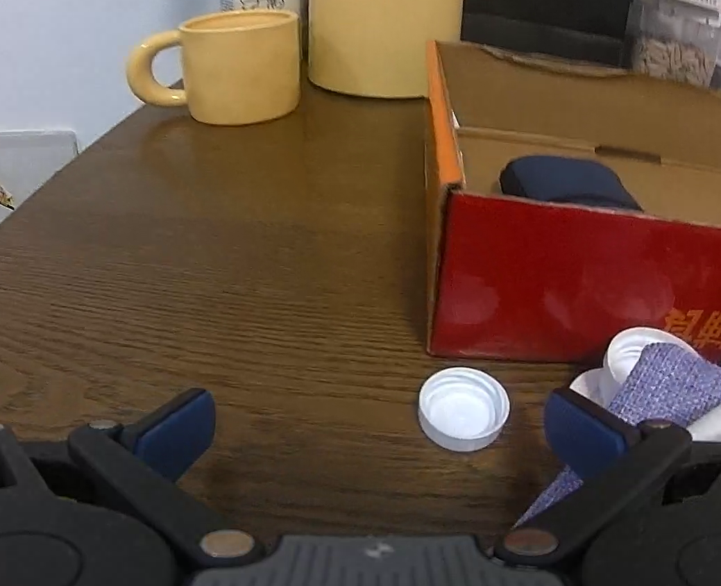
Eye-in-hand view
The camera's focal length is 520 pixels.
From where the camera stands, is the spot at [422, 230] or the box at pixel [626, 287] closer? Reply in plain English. The box at pixel [626, 287].
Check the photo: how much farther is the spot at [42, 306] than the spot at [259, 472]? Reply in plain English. Roughly 0.056 m.
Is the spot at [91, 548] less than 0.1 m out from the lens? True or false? true
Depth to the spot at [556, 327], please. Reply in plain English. Depth: 0.177 m.
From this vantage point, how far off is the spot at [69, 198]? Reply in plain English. I'd estimate 0.290 m.
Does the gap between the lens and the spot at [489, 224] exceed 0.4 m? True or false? false
